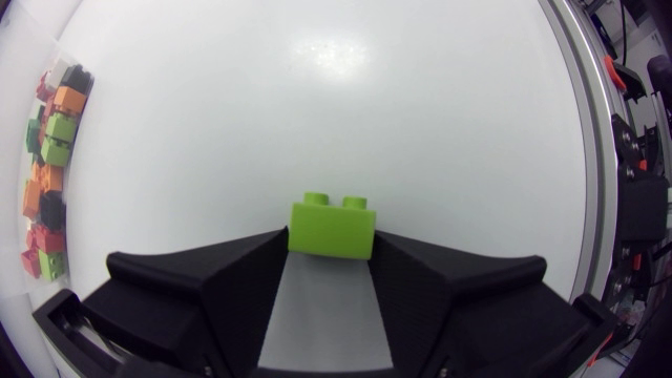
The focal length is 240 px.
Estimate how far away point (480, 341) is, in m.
0.027
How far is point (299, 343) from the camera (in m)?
0.109
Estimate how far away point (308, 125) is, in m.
0.125
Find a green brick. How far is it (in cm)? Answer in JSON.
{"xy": [332, 230], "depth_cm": 9.0}
